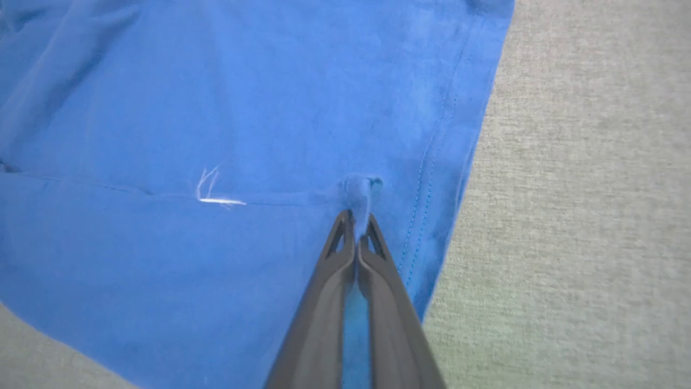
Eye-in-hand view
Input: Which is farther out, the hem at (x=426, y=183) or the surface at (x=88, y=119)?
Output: the surface at (x=88, y=119)
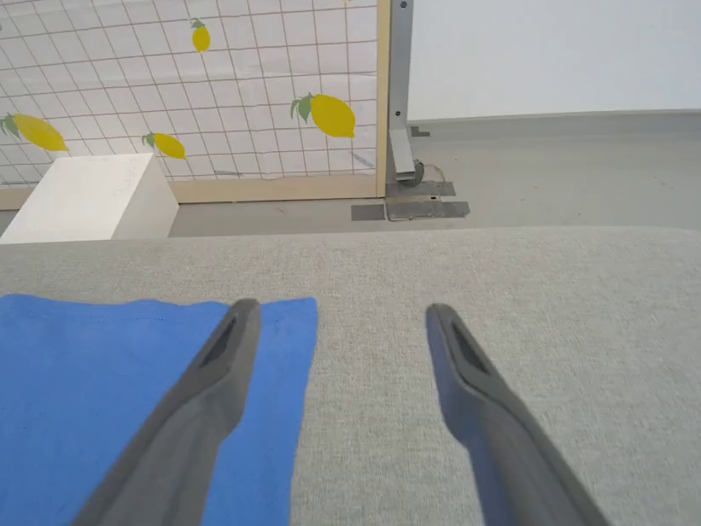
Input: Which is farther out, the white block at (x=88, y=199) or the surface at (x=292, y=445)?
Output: the white block at (x=88, y=199)
